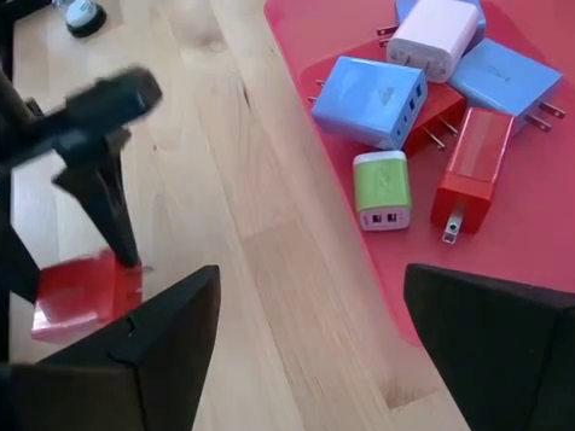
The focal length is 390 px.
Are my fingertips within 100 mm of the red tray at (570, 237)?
no
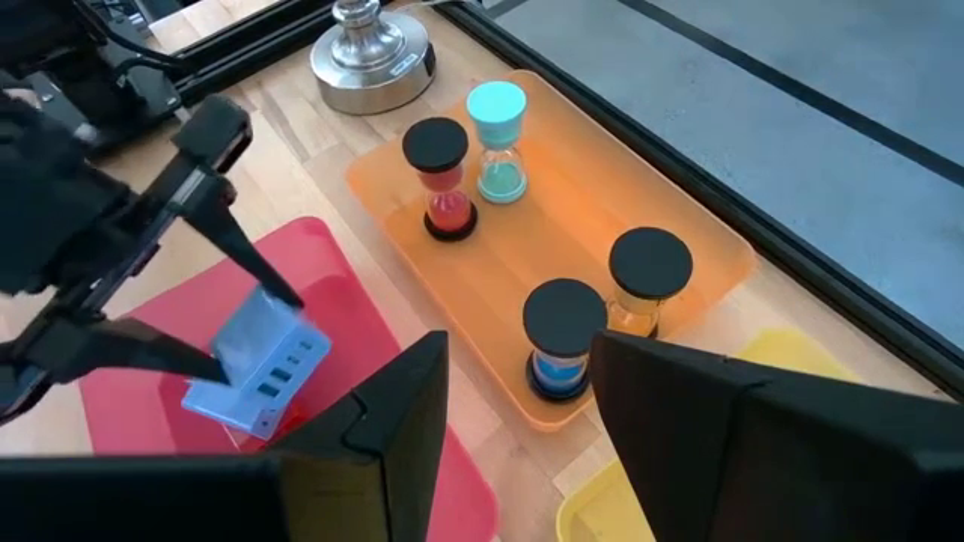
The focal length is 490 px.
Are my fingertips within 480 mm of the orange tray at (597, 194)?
yes
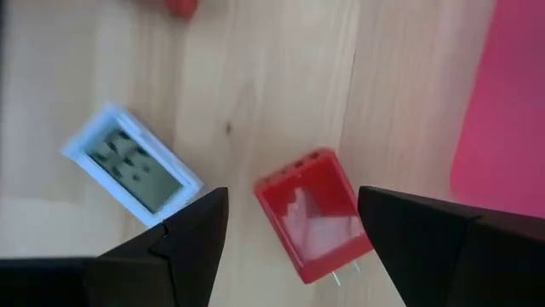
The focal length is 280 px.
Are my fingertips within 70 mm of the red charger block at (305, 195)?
yes
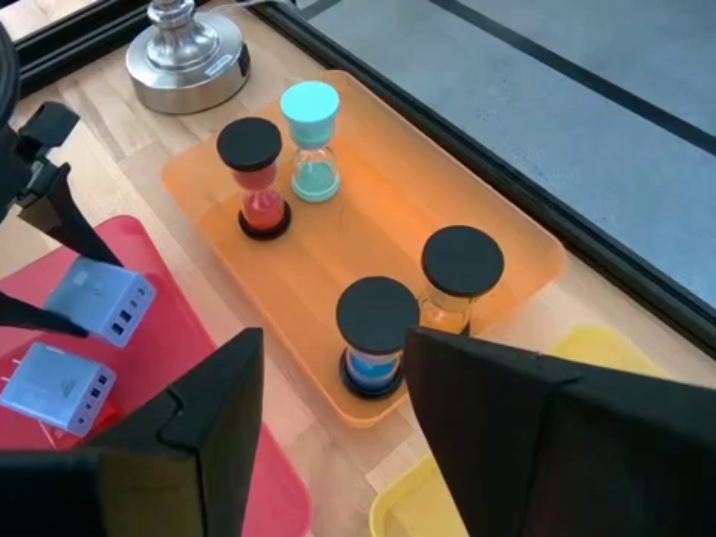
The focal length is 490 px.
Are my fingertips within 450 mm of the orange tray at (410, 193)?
yes
